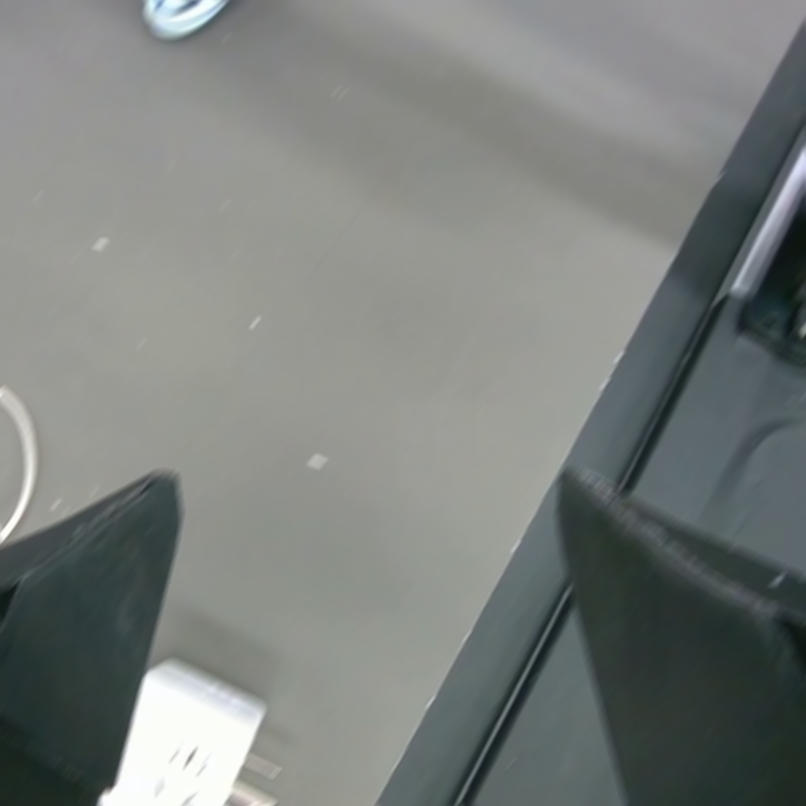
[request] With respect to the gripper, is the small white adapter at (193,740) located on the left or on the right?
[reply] left
